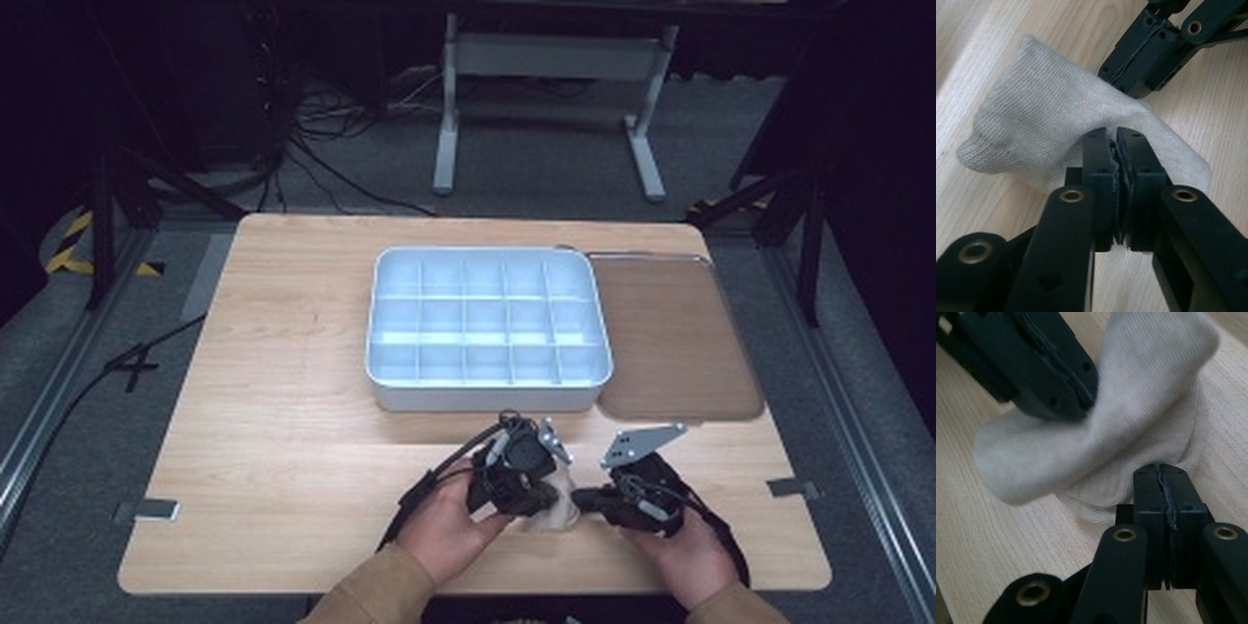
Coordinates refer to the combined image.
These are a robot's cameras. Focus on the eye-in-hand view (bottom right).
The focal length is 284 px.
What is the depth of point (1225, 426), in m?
0.123
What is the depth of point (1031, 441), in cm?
8.9
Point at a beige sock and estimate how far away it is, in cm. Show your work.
Pixel: (1118, 423)
Edge pixels: (1021, 505), (1217, 332)
Apparent span = √((1217 − 1021)² + (505 − 332)²) = 261 px
True span ≈ 8.0 cm
Distance from the camera = focal length × true span / apparent span = 284 × 8.0 / 261 = 8.7 cm
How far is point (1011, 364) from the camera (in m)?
0.075
